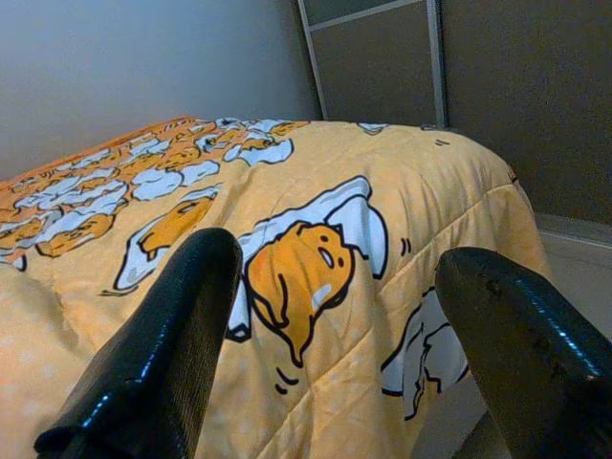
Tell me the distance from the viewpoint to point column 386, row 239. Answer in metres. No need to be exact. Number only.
0.48
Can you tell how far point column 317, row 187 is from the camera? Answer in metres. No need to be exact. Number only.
0.56
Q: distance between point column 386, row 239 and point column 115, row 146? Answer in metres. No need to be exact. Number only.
1.21
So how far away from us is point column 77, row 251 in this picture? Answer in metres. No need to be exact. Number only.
0.58
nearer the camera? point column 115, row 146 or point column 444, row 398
point column 444, row 398
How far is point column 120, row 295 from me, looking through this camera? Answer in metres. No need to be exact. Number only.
0.43
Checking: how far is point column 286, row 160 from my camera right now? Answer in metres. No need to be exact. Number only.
0.69
